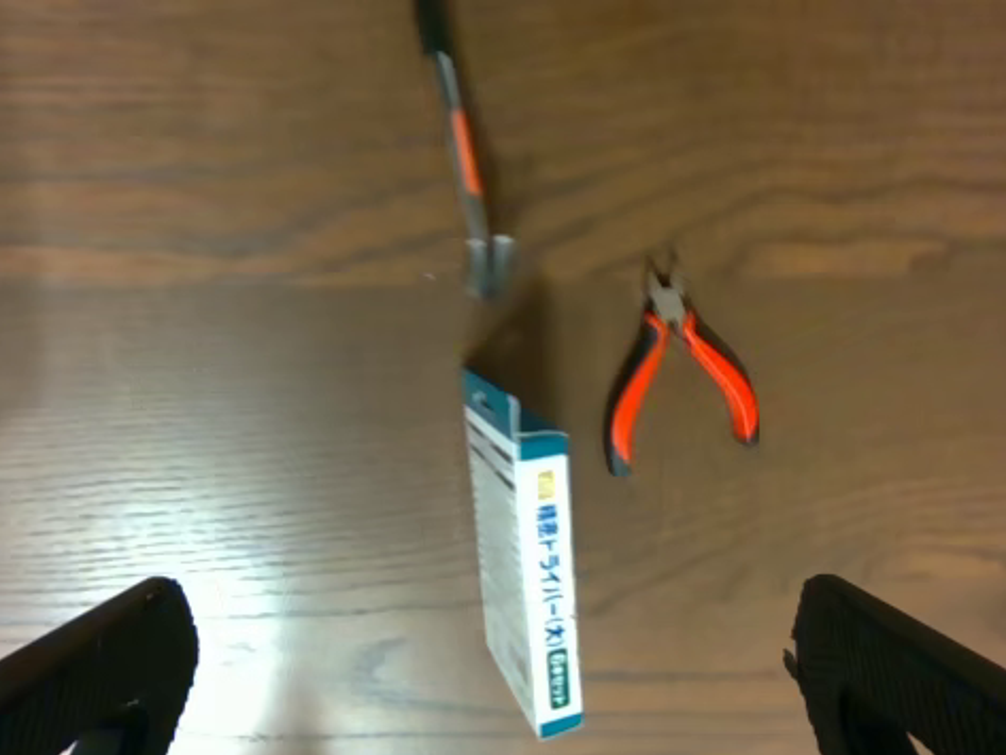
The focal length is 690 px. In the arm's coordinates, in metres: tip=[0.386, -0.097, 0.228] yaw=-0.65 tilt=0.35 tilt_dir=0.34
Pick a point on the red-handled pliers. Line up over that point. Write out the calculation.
Red-handled pliers: pixel (668, 315)
Where the gripper would land: (385, 383)
Gap right in the picture ≈ 0.136 m
Gap up in the picture ≈ 0.032 m
Picture right, in the arm's axes = (cos(yaw), sin(yaw)) = (cos(-0.65), sin(-0.65)) = (0.796, -0.605)
Picture up, in the arm's axes = (-sin(yaw), cos(yaw)) = (0.605, 0.796)
Move = gap right × picture right + gap up × picture up = 0.136 × (0.796, -0.605) + 0.032 × (0.605, 0.796) = (0.128, -0.057) m
Target = tip + move = (0.386, -0.097) + (0.128, -0.057) = (0.514, -0.154) m
Distance to move = √(0.128² + (-0.057)²) = 0.140 m
Lined up to begin with (within 0.02 m)? 0.140 ≥ 0.02, so no
